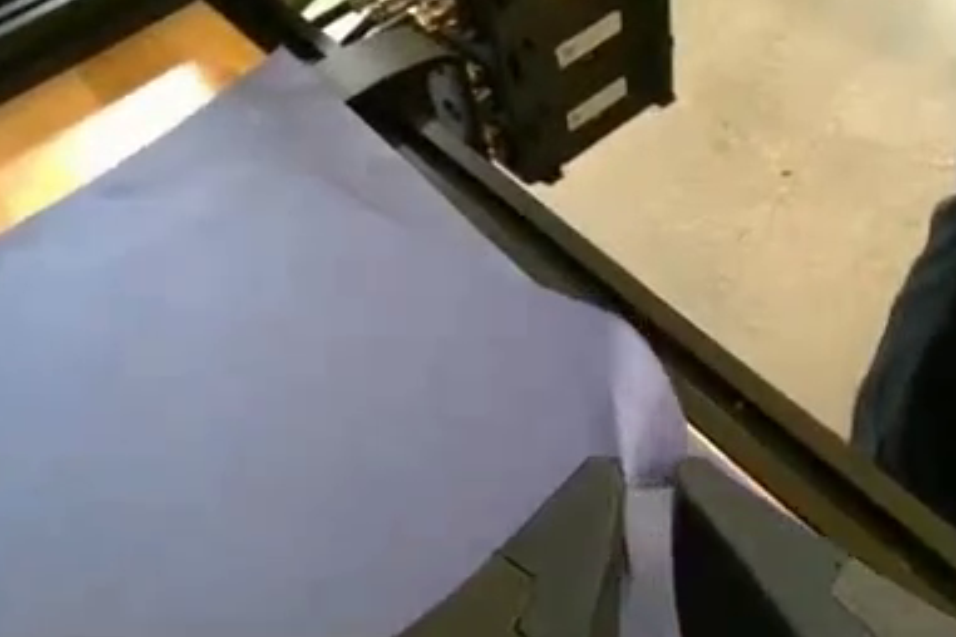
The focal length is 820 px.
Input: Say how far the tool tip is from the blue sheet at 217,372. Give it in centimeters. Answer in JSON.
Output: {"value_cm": 13.3}
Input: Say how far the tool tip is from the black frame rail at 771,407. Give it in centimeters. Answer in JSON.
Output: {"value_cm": 7.0}
